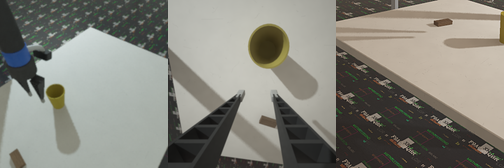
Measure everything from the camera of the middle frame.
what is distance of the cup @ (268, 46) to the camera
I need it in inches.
8.9 in.
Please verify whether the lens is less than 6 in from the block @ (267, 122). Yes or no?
No.
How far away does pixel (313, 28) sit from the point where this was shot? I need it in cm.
20.0 cm.
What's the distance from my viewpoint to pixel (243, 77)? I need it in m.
0.272 m.
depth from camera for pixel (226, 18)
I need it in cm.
22.5 cm.
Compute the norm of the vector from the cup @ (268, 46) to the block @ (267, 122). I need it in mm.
251 mm.
